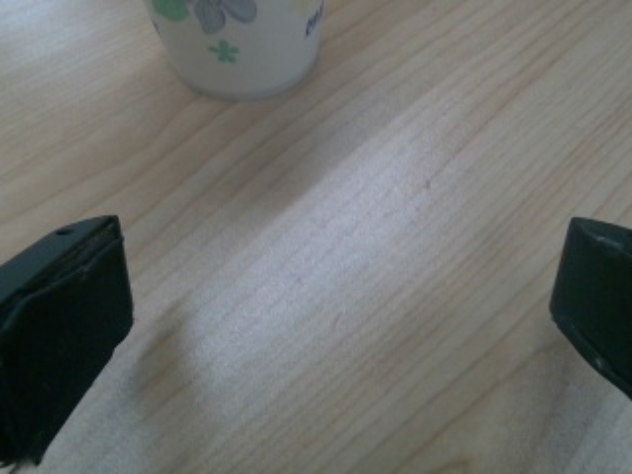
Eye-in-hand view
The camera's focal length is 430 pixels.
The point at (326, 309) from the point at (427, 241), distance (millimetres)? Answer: 34 millimeters or so.
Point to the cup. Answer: (237, 46)
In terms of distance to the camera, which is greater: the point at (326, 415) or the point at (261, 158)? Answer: It would be the point at (261, 158).
